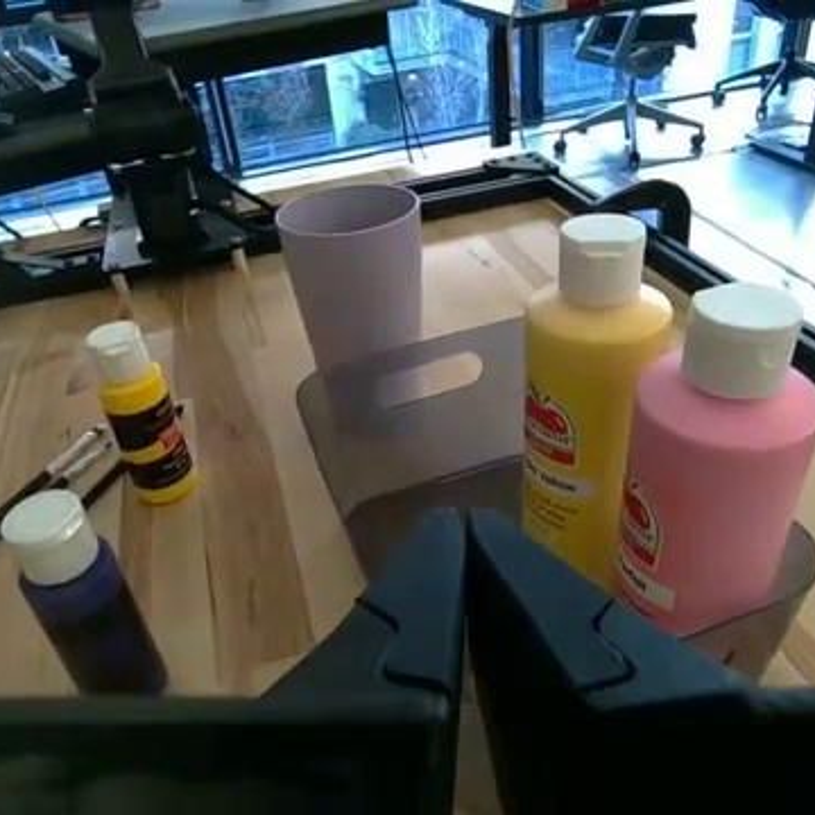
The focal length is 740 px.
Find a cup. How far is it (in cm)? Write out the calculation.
Pixel: (333, 272)
Endpoints: (295, 289), (421, 253)
Apparent size = √((421 − 295)² + (289 − 253)²) = 131 px
Real size ≈ 6.9 cm
Distance from the camera = focal length × real size / apparent size = 740 × 6.9 / 131 = 39.0 cm
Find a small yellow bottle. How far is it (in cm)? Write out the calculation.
Pixel: (139, 404)
Endpoints: (110, 325), (171, 500)
Apparent size = √((171 − 110)² + (500 − 325)²) = 185 px
Real size ≈ 10.0 cm
Distance from the camera = focal length × real size / apparent size = 740 × 10.0 / 185 = 40.0 cm
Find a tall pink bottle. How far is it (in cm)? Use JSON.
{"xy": [727, 406], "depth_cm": 19.1}
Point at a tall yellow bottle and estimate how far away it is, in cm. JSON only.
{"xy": [601, 318], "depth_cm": 23.7}
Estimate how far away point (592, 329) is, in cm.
23.7
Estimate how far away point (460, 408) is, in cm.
38.0
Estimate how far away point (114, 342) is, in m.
0.356
